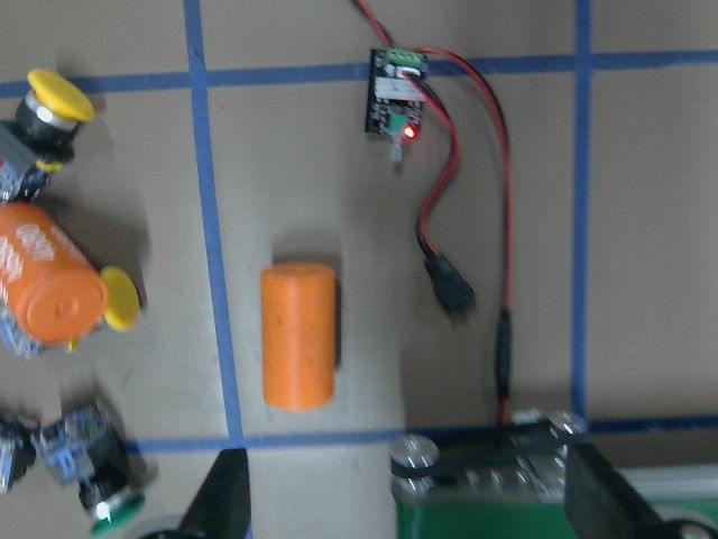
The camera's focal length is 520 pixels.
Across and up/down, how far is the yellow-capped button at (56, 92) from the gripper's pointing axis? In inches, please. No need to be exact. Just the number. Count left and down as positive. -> (+7, -6)
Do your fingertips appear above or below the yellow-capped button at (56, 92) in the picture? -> below
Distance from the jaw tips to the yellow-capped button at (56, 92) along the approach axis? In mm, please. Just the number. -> 152
